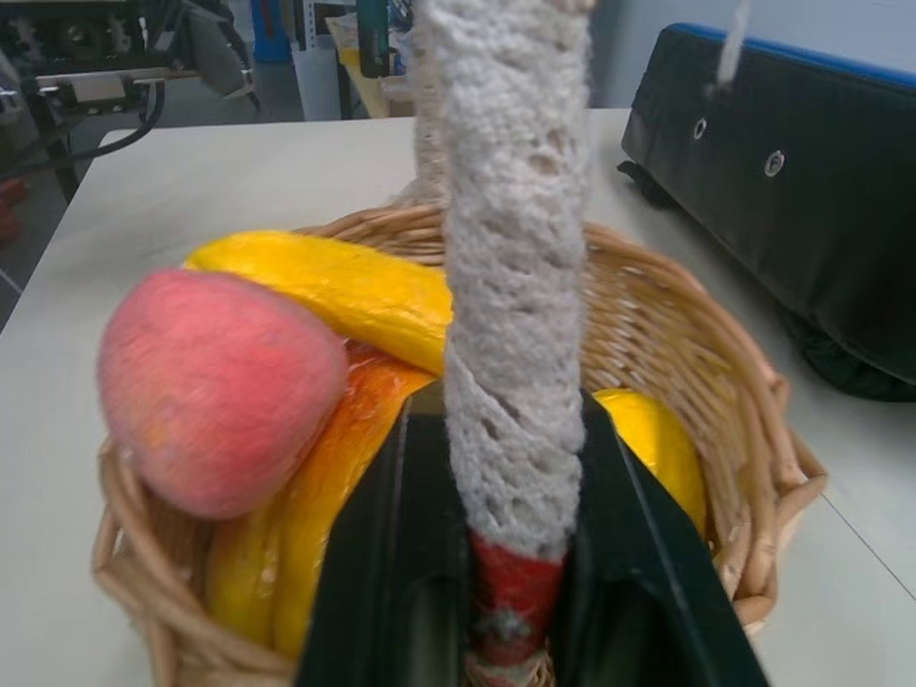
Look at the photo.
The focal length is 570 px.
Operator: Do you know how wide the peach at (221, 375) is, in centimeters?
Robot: 5.2 cm
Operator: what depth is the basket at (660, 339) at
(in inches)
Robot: 8.7 in
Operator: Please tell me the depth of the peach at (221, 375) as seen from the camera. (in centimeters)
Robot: 12.0 cm
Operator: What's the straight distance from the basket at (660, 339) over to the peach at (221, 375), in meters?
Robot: 0.166 m
